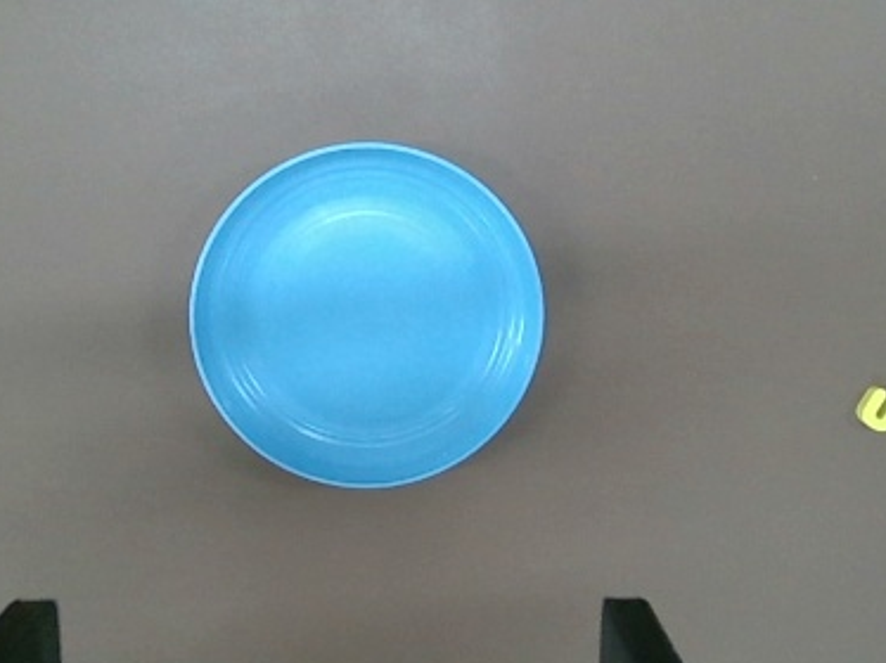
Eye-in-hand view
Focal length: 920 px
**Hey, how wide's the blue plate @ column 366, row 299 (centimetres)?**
19.8 cm

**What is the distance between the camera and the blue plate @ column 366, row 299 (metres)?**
0.530 m

